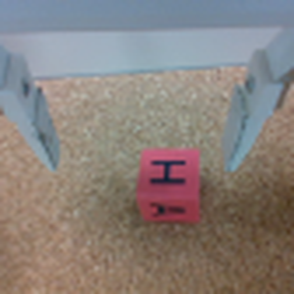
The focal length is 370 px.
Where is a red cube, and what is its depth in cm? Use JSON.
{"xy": [169, 190], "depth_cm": 20.6}
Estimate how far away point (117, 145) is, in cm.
27.5
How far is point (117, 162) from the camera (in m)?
0.27
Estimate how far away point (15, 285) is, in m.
0.22
